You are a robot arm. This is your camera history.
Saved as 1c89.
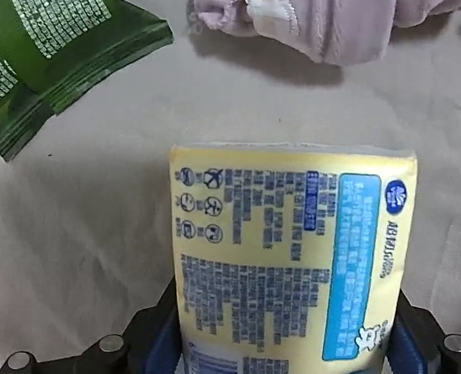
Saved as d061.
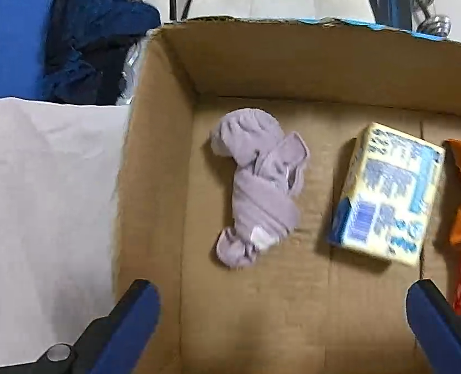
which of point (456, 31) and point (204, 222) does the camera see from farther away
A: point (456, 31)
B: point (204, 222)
A

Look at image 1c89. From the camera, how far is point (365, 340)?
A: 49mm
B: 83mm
B

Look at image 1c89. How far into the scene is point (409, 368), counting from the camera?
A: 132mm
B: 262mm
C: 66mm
C

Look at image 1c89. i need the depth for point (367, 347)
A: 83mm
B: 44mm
A

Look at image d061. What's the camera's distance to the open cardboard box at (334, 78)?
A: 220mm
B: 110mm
A

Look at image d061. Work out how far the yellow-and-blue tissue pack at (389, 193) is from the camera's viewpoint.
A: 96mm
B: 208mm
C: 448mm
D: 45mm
B

